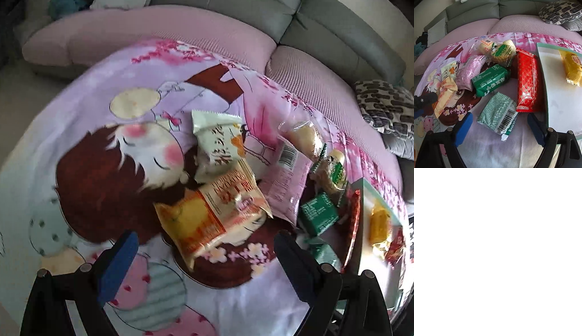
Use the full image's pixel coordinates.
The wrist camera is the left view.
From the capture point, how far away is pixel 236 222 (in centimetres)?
13.9

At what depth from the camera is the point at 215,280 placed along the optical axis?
0.453ft

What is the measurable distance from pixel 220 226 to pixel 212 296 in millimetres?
72

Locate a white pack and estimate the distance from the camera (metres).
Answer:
(219, 141), 0.188 metres

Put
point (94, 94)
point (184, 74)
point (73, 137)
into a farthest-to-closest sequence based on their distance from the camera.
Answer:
point (184, 74) > point (94, 94) > point (73, 137)

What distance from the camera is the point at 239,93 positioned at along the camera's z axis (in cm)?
25.8

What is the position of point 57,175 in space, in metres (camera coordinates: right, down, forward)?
(-0.160, 0.004, 0.135)

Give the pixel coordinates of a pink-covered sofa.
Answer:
[147, 33]

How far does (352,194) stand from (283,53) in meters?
0.624

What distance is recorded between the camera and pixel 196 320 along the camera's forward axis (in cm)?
11.4

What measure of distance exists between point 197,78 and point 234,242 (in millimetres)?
240

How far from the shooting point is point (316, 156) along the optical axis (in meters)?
0.210

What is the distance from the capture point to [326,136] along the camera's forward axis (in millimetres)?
286

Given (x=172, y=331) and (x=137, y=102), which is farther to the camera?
(x=137, y=102)

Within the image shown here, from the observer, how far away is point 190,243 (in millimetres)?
128

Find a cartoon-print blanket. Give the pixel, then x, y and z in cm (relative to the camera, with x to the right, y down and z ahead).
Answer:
(92, 173), at (-11.7, 0.3, 15.0)

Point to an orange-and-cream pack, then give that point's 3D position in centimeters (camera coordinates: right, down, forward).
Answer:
(214, 212), at (0.6, 3.6, 13.9)

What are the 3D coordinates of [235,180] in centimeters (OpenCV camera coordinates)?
(2.5, 1.1, 15.5)

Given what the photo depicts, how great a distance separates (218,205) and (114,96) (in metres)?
0.194

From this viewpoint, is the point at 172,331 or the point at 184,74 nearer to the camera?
the point at 172,331

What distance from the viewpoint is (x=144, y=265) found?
13.1 centimetres
